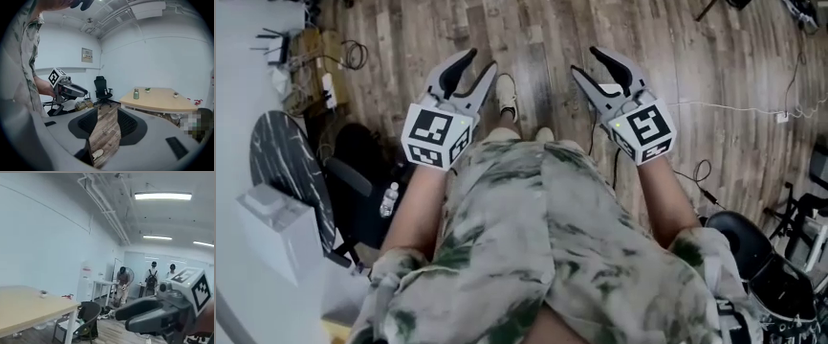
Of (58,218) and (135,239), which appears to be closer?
(58,218)

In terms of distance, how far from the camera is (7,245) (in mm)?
1323

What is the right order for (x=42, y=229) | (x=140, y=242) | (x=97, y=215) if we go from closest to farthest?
(x=42, y=229) < (x=97, y=215) < (x=140, y=242)

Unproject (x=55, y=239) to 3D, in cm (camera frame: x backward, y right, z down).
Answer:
(-238.7, -106.4, -44.0)

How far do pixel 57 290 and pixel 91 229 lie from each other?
252.9cm

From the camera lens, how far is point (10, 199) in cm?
139.0

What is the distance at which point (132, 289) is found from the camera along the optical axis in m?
6.86

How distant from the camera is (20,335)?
127.1cm

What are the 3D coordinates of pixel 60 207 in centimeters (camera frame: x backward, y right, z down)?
(-257.8, -99.0, -124.1)

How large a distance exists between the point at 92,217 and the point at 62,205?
5.405ft

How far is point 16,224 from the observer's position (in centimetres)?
149.8

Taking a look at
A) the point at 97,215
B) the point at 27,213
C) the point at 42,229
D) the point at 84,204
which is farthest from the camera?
the point at 97,215

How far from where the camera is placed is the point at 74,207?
3.13 meters

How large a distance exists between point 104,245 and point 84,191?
234.6cm

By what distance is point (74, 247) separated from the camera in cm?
312.6

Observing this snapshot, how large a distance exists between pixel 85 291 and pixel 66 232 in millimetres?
1702

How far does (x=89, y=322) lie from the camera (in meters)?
1.23

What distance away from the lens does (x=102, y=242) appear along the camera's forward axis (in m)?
5.05

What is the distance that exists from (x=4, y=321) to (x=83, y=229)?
3377 mm

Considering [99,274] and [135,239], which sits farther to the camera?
[135,239]

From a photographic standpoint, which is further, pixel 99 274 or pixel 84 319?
pixel 99 274

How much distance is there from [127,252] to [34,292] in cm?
666.3

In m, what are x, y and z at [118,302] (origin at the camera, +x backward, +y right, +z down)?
(-4.630, 0.514, 1.704)
